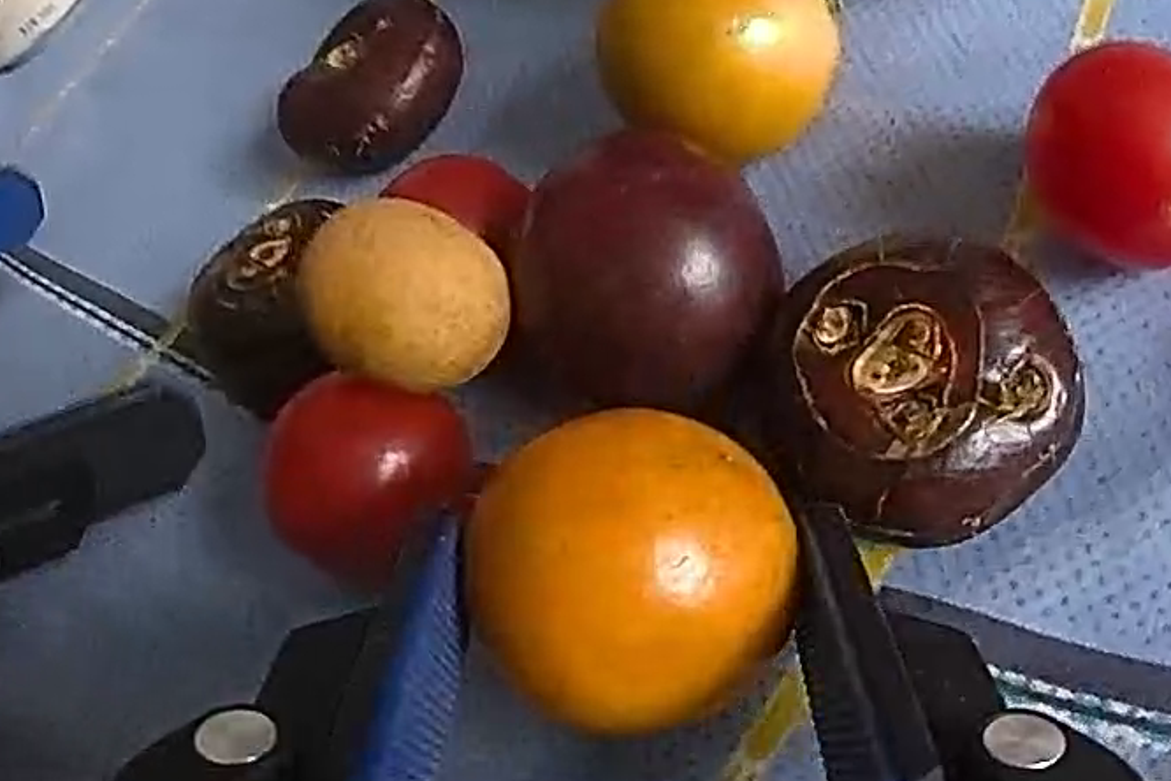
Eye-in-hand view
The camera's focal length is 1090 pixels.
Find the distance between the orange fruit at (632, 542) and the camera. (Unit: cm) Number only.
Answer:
10.4
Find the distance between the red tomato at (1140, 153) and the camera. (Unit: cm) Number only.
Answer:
12.3
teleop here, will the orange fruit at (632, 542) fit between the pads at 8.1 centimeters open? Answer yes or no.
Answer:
yes
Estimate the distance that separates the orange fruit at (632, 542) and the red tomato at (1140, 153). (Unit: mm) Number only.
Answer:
77
